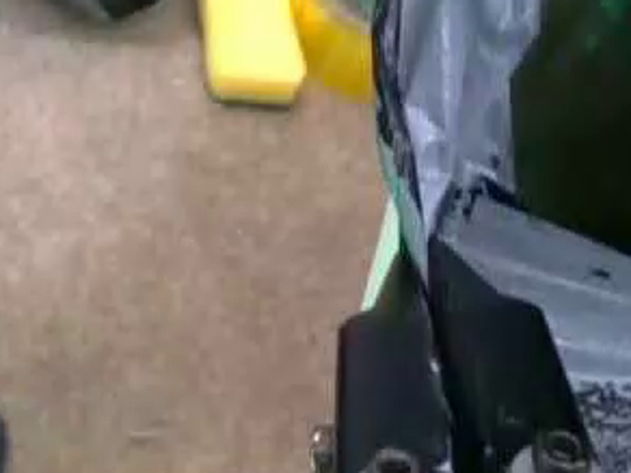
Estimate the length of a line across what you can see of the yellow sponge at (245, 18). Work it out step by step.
Actual span ≈ 6.7 cm
Opposite edges: (202, 24), (290, 12)
Span in pixels = √((290 - 202)² + (24 - 12)²) = 89 px
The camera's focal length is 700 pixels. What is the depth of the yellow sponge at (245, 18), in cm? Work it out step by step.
Depth = focal length · actual span / span in pixels = 700 · 6.7 / 89 = 52.7 cm
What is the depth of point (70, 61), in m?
0.472
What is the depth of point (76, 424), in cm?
36.7
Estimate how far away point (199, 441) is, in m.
0.390
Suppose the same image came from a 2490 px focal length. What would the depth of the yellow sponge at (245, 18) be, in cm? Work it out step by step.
Depth = focal length · actual span / span in pixels = 2490 · 6.7 / 89 = 187.4 cm
